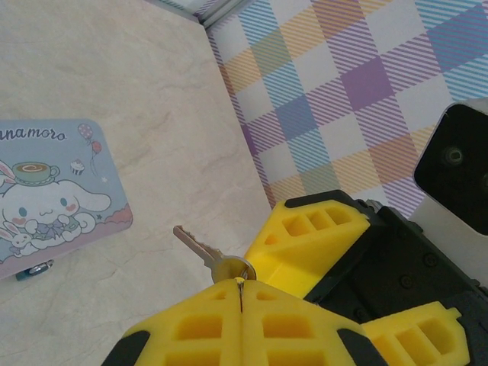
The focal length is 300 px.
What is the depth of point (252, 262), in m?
0.111
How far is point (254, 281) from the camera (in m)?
0.088
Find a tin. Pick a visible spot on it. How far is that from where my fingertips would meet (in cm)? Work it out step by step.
Where the fingertips would meet: pixel (242, 297), depth: about 9.3 cm
Tin: pixel (53, 191), depth: about 27.5 cm
Ahead = object depth - fingertip depth = 27.5 - 9.3 = 18.2 cm
Right of the fingertips: about -17.3 cm
Down from the fingertips: about -2.9 cm
Distance = sqrt(ahead^2 + right^2 + down^2) = sqrt(18.2^2 + (-17.3)^2 + (-2.9)^2) = 25.3 cm
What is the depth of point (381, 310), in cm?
14.7
